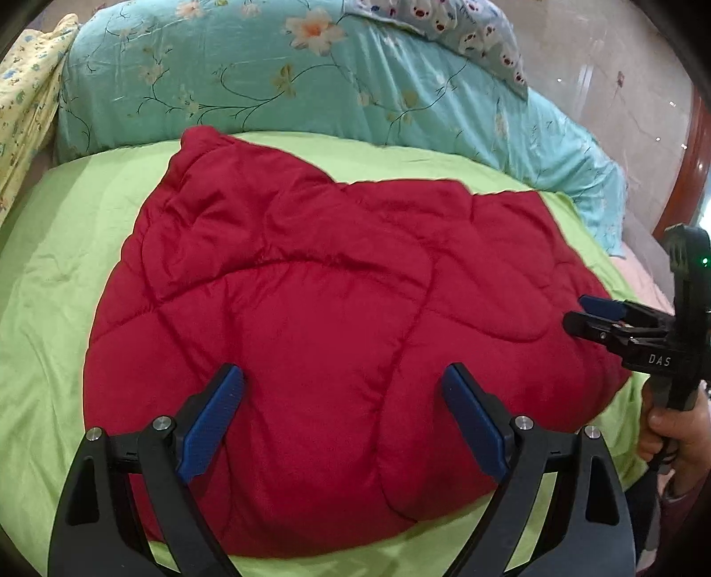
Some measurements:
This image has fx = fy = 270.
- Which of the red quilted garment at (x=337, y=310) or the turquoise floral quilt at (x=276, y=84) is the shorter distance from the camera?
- the red quilted garment
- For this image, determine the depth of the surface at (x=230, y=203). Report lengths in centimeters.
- 15.0 centimeters
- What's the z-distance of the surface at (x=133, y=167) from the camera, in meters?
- 0.335 meters
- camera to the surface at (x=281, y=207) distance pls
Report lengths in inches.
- 6.6 inches
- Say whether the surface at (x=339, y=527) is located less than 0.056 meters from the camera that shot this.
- no
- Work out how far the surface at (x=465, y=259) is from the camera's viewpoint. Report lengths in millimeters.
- 182 millimeters
